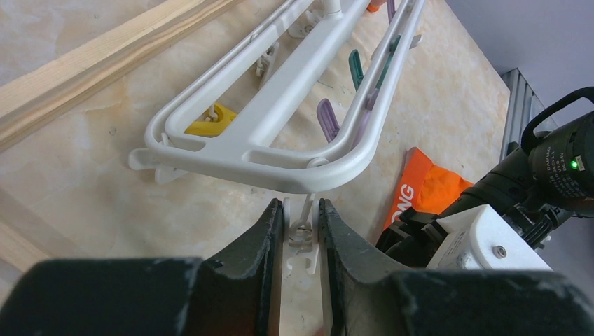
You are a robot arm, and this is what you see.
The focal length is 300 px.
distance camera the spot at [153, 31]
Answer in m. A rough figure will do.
About 0.20 metres.
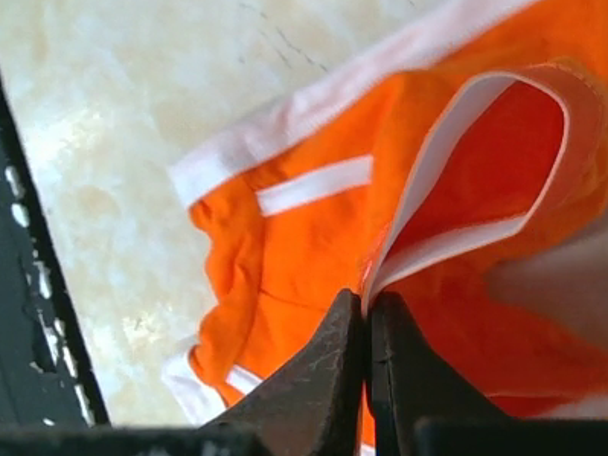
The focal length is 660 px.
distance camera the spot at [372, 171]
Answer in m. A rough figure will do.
About 0.22 metres.
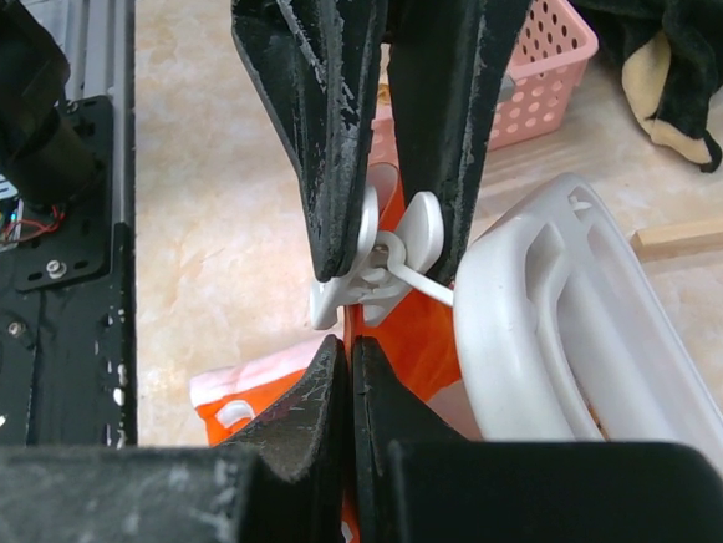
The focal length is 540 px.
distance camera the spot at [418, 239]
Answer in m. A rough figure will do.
About 0.11 metres.
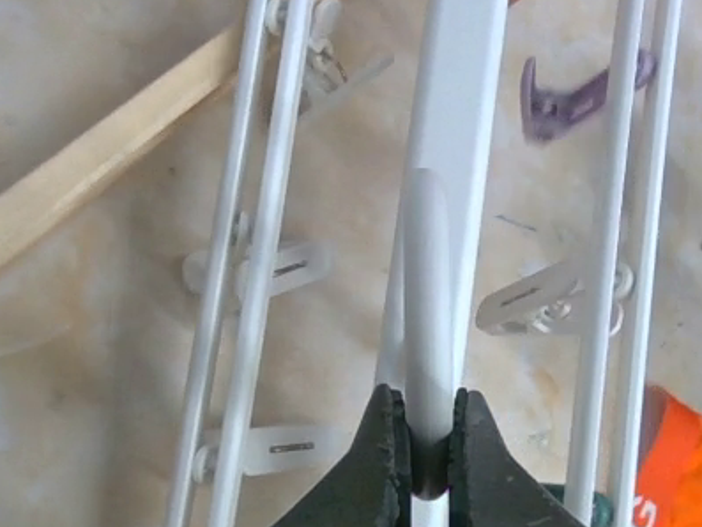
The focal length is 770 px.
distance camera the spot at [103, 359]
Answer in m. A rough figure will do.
About 0.25 metres.
